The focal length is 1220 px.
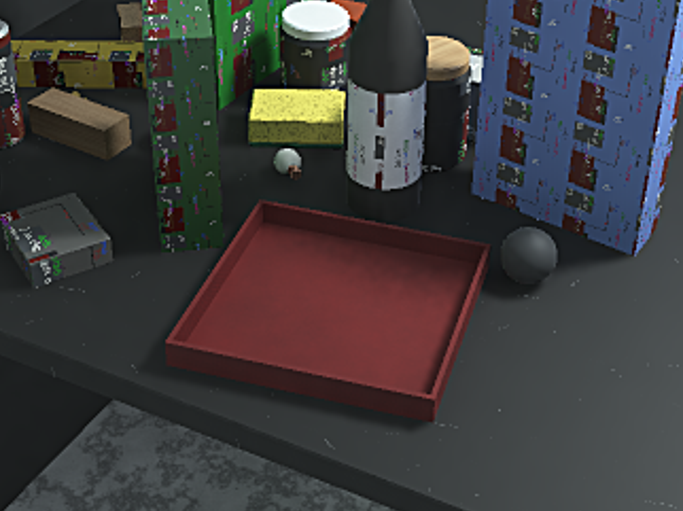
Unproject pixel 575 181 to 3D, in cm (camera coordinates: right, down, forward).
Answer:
(23.2, -7.3, 119.4)

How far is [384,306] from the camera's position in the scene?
3.730 ft

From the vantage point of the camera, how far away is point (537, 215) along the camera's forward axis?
124.6cm

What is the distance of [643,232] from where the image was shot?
1197mm

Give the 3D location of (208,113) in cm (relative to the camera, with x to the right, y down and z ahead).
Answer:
(-11.8, -12.9, 111.5)

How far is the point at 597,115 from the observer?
1.14m

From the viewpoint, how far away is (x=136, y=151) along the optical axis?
4.401ft

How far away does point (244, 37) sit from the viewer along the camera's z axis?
1400mm

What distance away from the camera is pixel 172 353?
1.07m

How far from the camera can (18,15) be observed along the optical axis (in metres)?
1.71

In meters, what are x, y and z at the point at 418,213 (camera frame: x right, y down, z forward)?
(0.080, -0.044, 1.256)

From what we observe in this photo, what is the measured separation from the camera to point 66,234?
46.43 inches
